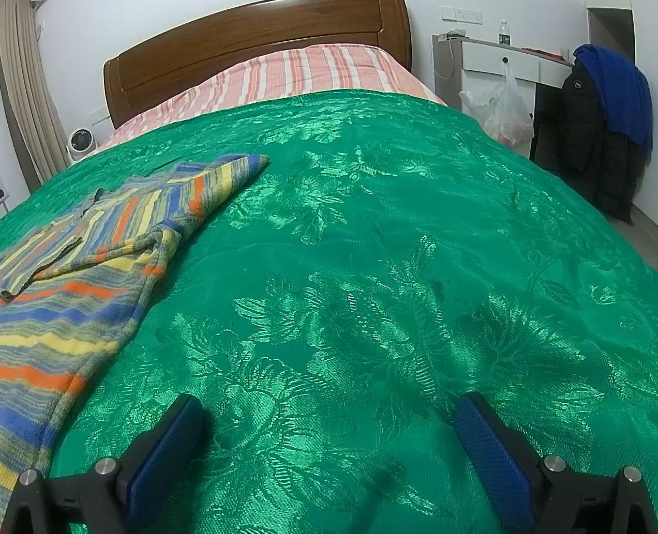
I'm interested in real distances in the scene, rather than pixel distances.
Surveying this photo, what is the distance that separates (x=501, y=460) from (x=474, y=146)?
1.215 feet

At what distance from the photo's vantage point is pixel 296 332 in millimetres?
129

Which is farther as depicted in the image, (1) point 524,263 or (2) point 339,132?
(2) point 339,132

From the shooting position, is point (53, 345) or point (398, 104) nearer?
point (53, 345)

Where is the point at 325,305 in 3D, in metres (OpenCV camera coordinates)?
(-0.002, 0.017, 0.139)

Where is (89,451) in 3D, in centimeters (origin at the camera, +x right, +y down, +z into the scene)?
(-9.8, 7.0, 8.5)

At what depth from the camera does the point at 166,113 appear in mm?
1410

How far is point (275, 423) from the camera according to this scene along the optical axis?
0.320ft

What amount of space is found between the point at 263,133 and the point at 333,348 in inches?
16.86

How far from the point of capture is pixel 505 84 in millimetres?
1203

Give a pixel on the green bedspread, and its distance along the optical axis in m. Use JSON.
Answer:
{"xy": [401, 289], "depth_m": 0.143}

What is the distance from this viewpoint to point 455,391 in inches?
4.02

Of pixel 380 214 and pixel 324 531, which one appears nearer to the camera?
pixel 324 531

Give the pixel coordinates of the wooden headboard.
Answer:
(261, 30)

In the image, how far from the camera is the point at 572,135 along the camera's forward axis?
3.971 ft

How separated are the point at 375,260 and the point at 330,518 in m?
0.121

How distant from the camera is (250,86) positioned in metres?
1.268

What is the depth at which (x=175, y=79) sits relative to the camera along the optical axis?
1544mm

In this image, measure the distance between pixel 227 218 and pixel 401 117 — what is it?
14.26 inches

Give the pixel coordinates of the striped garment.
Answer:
(44, 325)
